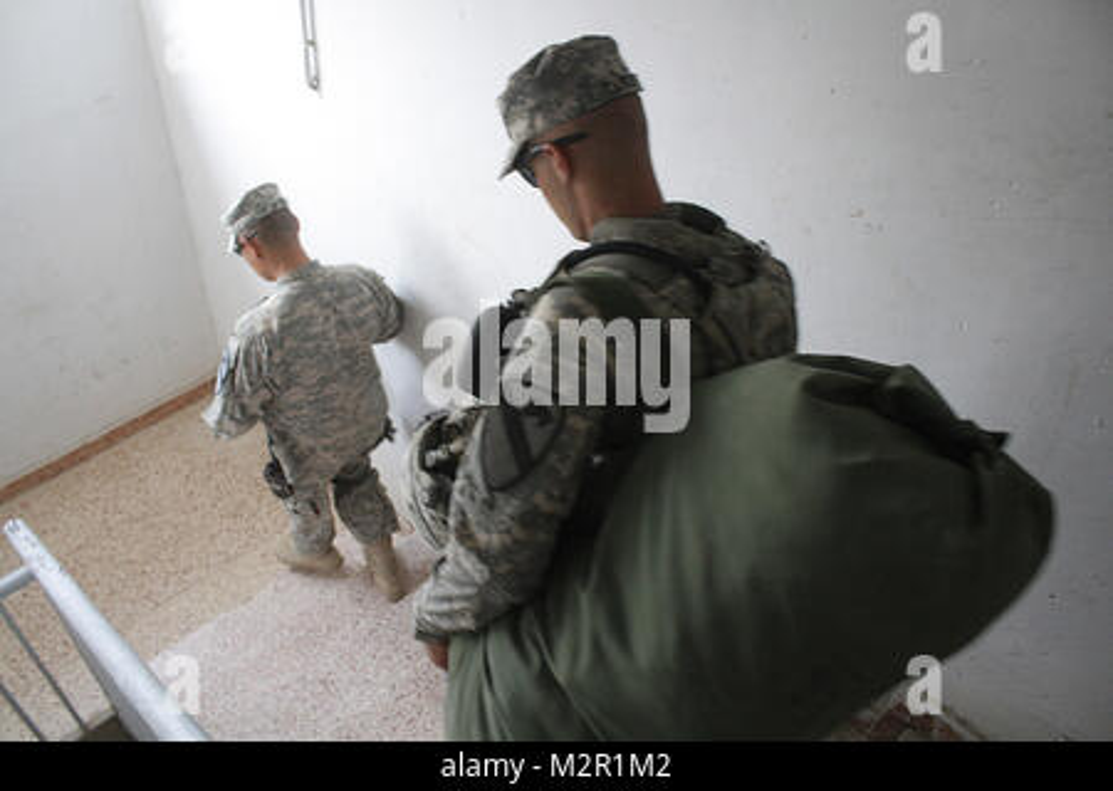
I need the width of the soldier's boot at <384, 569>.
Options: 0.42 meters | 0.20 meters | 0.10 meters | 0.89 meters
0.10 meters
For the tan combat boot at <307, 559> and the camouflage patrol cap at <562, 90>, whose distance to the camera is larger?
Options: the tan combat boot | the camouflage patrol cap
the tan combat boot
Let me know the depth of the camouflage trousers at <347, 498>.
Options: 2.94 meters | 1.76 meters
2.94 meters
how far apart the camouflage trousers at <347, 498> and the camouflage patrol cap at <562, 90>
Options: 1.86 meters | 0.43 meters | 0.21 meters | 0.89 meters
1.86 meters
